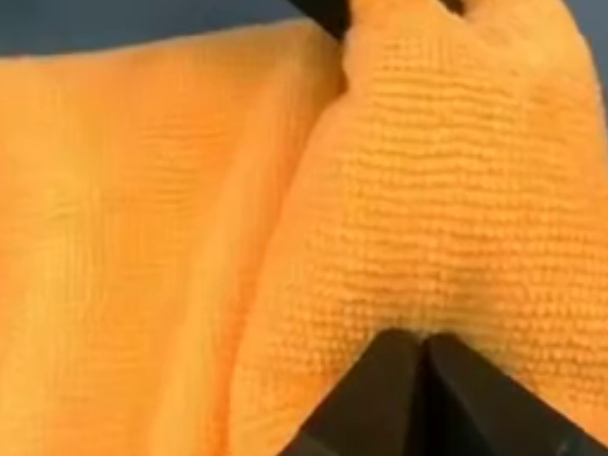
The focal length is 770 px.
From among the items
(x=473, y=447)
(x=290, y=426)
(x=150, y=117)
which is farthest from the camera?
(x=150, y=117)

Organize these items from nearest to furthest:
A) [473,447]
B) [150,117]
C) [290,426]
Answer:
[473,447] → [290,426] → [150,117]

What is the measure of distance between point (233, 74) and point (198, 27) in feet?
0.043

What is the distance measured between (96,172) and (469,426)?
9.2 centimetres

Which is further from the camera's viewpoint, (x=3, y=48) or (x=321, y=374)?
(x=3, y=48)

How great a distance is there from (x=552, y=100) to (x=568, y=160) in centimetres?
1.0

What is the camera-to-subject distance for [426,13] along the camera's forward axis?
123 millimetres

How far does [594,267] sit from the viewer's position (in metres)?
0.114

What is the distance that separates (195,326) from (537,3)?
0.082 metres

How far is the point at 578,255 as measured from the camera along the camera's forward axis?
0.374ft

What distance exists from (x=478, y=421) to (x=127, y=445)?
0.221 ft

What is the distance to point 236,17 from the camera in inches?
6.08

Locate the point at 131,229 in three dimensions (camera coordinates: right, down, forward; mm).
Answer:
(-31, 0, 140)

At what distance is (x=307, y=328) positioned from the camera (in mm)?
110

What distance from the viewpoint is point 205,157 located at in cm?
14.5

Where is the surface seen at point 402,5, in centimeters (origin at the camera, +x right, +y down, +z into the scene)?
(1.6, -3.6, 12.4)

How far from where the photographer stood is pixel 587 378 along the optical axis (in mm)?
109

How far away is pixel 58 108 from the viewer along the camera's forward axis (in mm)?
151

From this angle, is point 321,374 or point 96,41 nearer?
point 321,374

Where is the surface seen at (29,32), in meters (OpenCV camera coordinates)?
(-0.055, -0.039, 0.158)

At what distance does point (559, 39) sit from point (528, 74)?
13 millimetres

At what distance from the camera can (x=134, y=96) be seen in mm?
151
